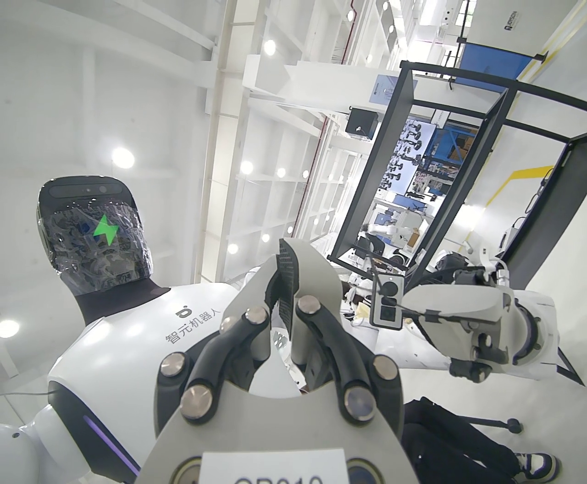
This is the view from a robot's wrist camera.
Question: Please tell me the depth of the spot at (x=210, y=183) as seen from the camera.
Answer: 3.39 m

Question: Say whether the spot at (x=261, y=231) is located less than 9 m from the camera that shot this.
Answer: Yes

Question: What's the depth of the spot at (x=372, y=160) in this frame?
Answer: 0.84 m

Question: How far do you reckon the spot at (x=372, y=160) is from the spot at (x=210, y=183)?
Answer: 3.04 m

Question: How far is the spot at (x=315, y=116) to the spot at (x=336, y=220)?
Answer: 2.76 m

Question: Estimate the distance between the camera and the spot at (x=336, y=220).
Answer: 6.15 m

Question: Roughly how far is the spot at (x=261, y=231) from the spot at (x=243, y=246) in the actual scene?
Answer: 0.52 m

